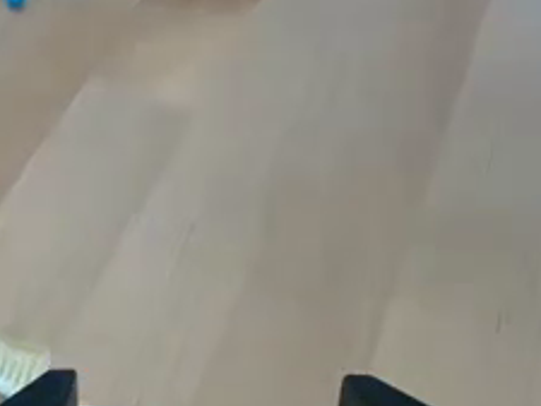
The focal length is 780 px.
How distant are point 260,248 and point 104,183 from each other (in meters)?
0.063

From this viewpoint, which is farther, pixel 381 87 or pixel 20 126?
pixel 381 87

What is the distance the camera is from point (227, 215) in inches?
11.15

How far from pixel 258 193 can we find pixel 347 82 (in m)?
0.071

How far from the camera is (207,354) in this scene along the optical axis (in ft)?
0.810

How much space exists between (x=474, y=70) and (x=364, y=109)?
2.13 inches

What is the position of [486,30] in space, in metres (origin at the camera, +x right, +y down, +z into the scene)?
(0.091, -0.074, 0.364)

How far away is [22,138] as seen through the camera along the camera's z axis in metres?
0.294

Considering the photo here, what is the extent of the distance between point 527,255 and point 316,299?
7.8 centimetres

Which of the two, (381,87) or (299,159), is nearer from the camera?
(299,159)

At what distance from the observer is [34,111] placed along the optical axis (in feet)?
0.995

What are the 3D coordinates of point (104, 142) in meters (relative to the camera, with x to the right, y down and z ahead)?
(-0.065, -0.023, 0.298)

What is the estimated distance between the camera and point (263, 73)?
0.332 metres

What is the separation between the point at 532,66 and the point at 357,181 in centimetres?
10.4

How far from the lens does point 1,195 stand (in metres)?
0.276

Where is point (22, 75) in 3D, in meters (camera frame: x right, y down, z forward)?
(-0.103, -0.053, 0.315)

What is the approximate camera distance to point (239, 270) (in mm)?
269

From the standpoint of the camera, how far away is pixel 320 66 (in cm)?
33.9

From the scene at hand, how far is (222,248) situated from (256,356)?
43mm

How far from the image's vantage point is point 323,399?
0.798 ft
